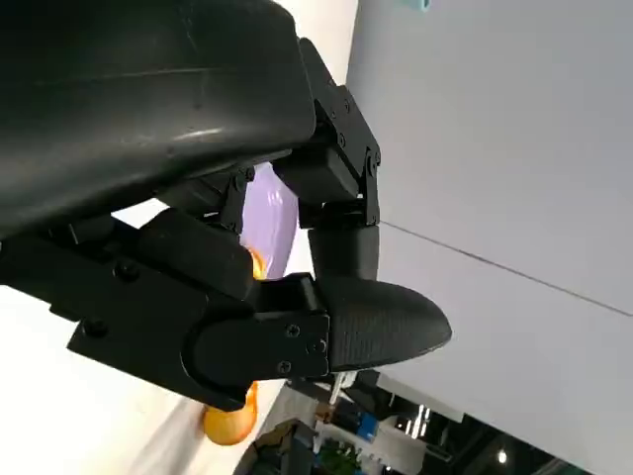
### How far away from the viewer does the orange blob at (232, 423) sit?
About 40.7 cm.

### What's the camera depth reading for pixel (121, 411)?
26.7 cm.

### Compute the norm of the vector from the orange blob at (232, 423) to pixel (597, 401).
52.5 cm

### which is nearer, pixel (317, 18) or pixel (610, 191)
Looks like pixel (317, 18).

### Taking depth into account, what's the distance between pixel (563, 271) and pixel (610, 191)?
11.7 cm or so.

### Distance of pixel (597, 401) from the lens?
Roughly 56.5 cm.

